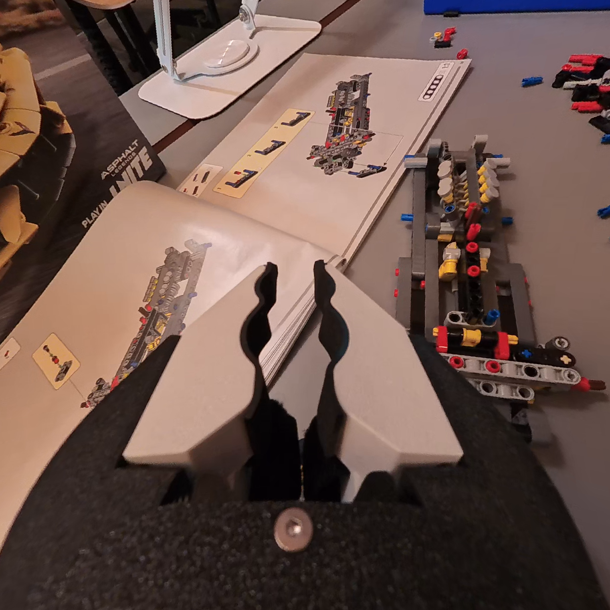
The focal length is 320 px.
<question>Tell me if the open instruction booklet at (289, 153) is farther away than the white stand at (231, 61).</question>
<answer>no</answer>
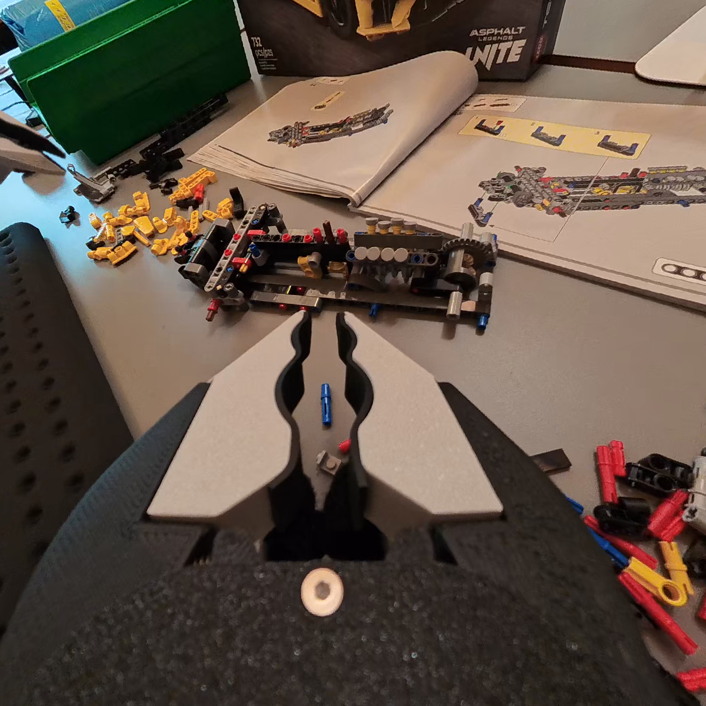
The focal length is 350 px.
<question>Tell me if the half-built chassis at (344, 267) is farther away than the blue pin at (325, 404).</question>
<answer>yes</answer>
